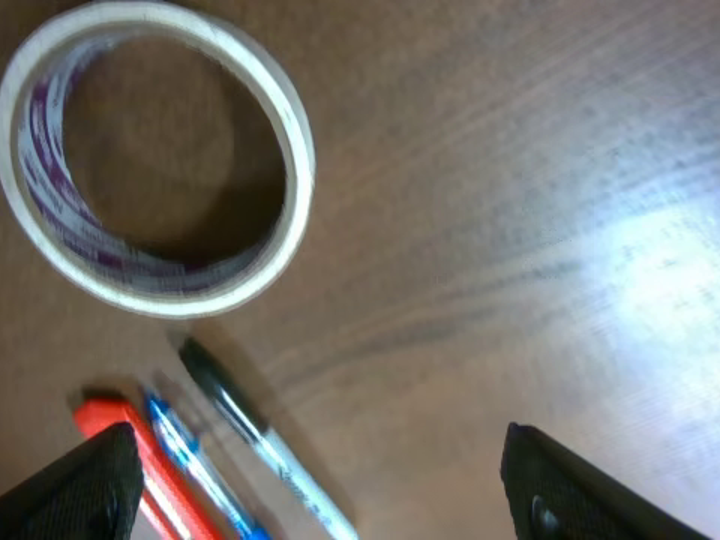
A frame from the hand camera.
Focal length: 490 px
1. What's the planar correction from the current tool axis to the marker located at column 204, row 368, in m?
0.049 left, 0.046 down
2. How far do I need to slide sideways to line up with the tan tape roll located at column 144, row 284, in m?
0.061 left
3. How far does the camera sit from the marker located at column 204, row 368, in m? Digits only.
0.194
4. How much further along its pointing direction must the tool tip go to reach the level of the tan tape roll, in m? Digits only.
0.073
